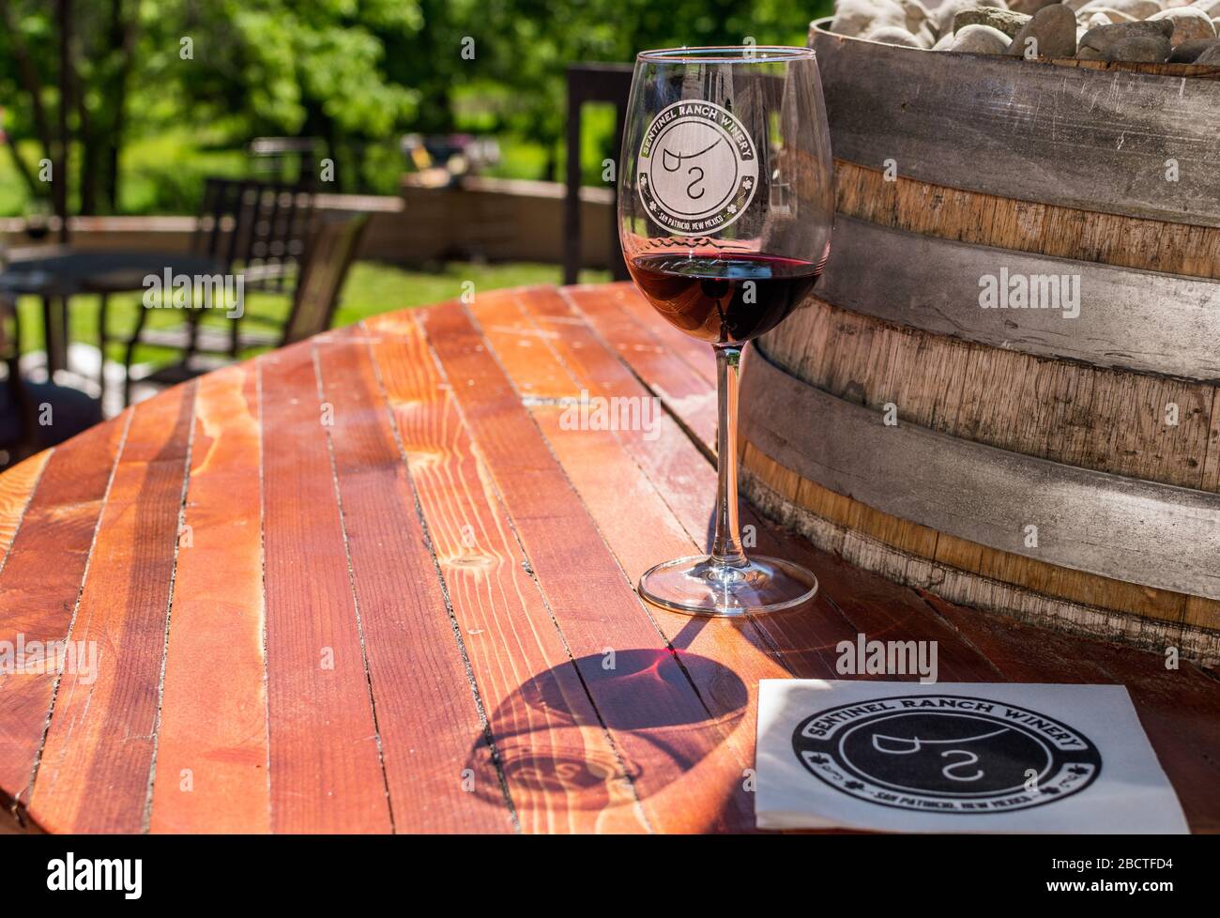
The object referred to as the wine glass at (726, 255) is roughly 0.214 m long.
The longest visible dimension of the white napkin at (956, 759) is 0.142 m.
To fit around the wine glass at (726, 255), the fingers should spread 0.078 m.
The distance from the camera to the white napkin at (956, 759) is 0.730 m.
